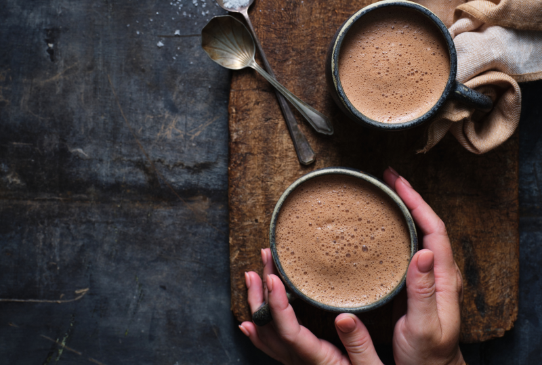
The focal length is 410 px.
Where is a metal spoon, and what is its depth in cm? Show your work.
Pixel: (242, 56)
Endpoints: (208, 24), (331, 133)
Size in the image = sqrt((331 - 208)^2 + (133 - 24)^2) = 164 px
Actual size ≈ 13.0 cm
Depth = focal length * actual size / size in the image = 410 * 13.0 / 164 = 32.5 cm
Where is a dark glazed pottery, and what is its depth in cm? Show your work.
Pixel: (294, 290)
Endpoints: (263, 324), (383, 182)
Size in the image = sqrt((383 - 263)^2 + (324 - 182)^2) = 186 px
Actual size ≈ 12.5 cm
Depth = focal length * actual size / size in the image = 410 * 12.5 / 186 = 27.6 cm
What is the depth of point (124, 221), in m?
0.366
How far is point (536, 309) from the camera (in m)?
0.362
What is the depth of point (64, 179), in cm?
36.6
